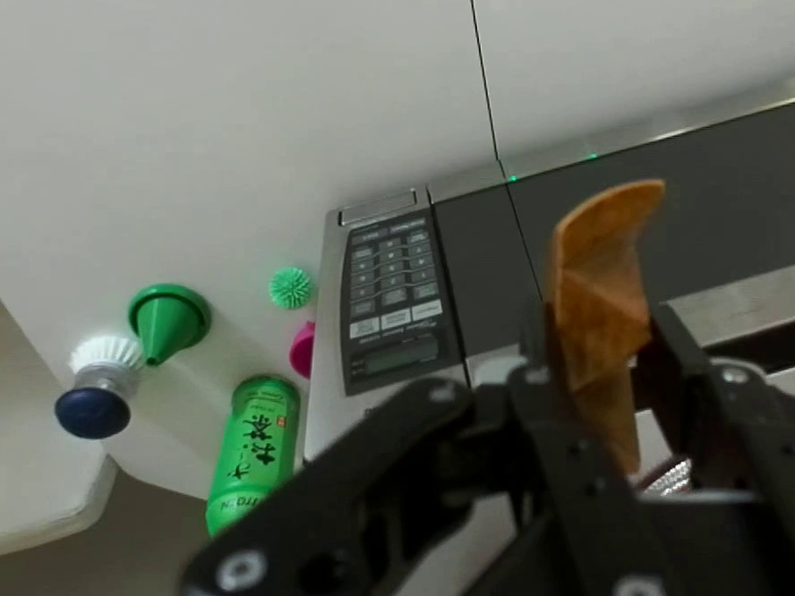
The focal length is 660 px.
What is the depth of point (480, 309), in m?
0.387
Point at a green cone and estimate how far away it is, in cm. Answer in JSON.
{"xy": [167, 308], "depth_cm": 58.0}
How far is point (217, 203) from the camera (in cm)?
55.5
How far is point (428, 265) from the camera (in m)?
0.445
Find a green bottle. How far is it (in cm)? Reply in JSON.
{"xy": [259, 445], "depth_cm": 58.5}
